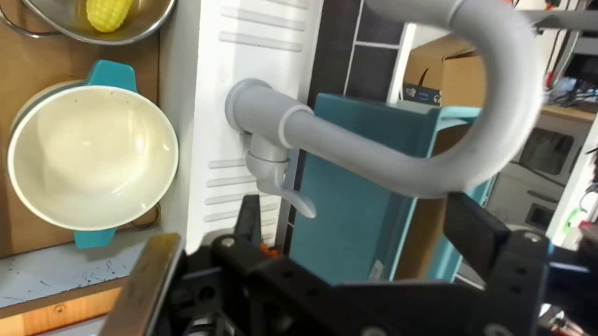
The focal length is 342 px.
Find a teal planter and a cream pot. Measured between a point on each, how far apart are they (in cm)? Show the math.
Teal planter: at (337, 233), depth: about 28.9 cm
Cream pot: at (93, 159), depth: about 31.8 cm
Gap in the image plane: about 23.1 cm
Depth gap = 31.8 - 28.9 = 2.9 cm
Total distance = sqrt(gap in the image plane^2 + depth gap^2) = sqrt(23.1^2 + 2.9^2) = 23.3 cm
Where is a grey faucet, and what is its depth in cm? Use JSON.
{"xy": [365, 145], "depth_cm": 20.3}
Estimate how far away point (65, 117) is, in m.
0.282
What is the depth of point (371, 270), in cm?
25.9
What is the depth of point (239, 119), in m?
0.296
